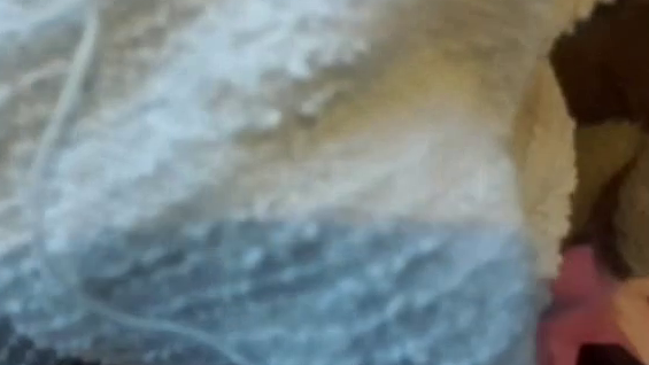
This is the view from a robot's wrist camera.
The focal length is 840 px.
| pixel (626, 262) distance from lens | 16cm. |
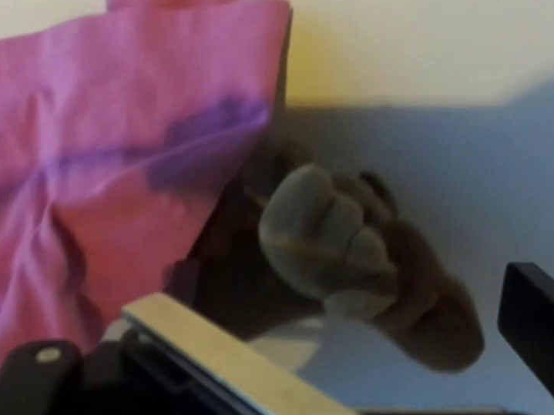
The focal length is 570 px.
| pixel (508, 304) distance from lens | 16cm. |
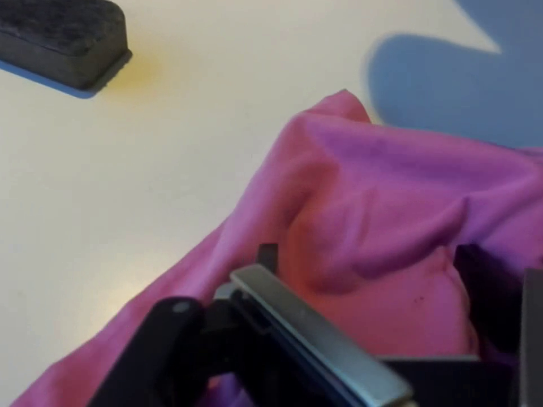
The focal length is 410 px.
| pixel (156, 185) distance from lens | 21cm. |
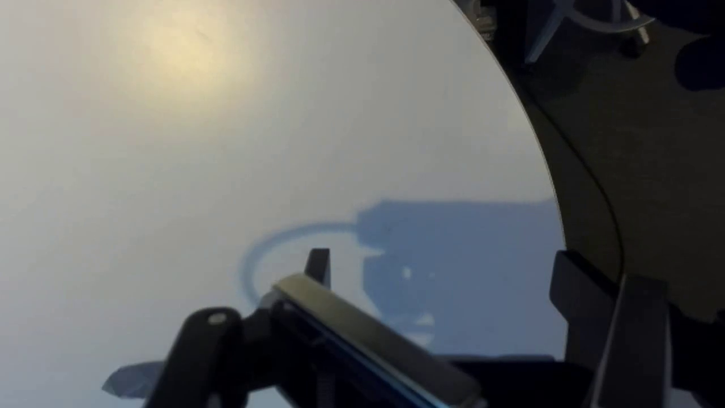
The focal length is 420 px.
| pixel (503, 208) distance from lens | 39cm. |
